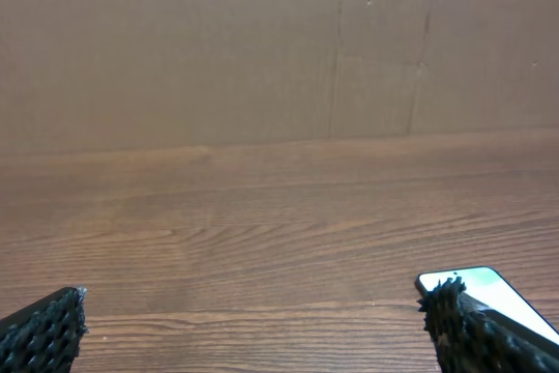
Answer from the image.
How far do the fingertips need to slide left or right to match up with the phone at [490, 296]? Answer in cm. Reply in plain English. In the left-right direction, the phone at [490, 296] is displaced from the claw by 20.9 centimeters right.
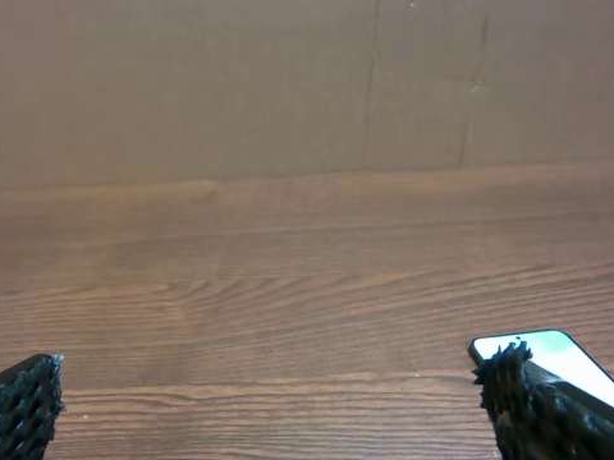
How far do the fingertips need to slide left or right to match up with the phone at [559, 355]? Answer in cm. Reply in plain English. In the left-right direction, the phone at [559, 355] is displaced from the claw by 21.3 centimeters right.
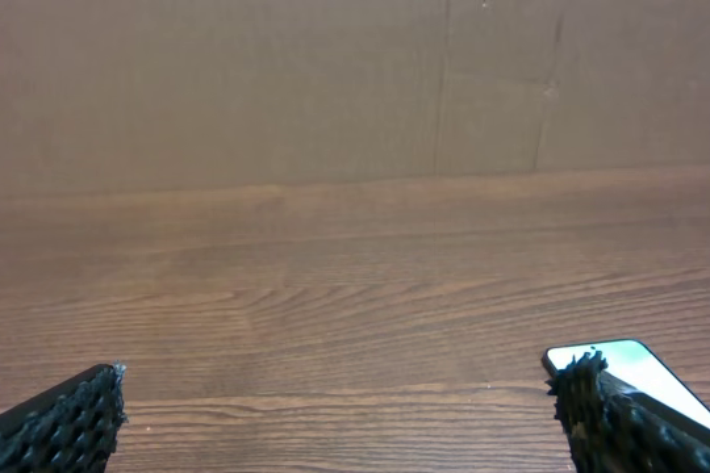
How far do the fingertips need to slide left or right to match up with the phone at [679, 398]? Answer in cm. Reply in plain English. In the left-right direction, the phone at [679, 398] is displaced from the claw by 22.4 centimeters right.
